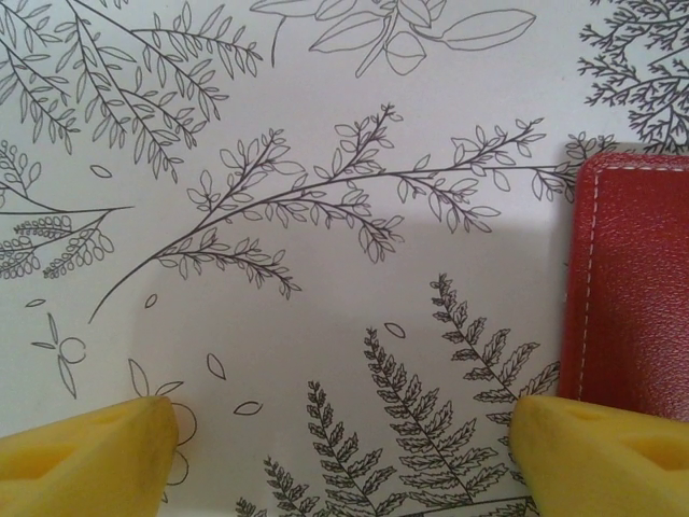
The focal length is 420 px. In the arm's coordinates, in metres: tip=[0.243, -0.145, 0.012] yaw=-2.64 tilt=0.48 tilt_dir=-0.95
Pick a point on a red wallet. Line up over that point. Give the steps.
Red wallet: pixel (626, 347)
Spot straight below the gripper: (356, 410)
Error right in the image ≈ 0.057 m
Error up in the image ≈ 0.015 m
Image right, in the arm's axes = (cos(yaw), sin(yaw)) = (cos(-2.64), sin(-2.64)) = (-0.877, -0.481)
Image up, in the arm's axes = (-sin(yaw), cos(yaw)) = (0.481, -0.877)
Move = error right × image right + error up × image up = 0.057 × (-0.877, -0.481) + 0.015 × (0.481, -0.877) = (-0.043, -0.041) m
Target = tip + move = (0.243, -0.145) + (-0.043, -0.041) = (0.200, -0.186) m
Length of the move = √((-0.043)² + (-0.041)²) = 0.059 m
Lined up before moving (within 0.02 m)? 0.059 ≥ 0.02, so no
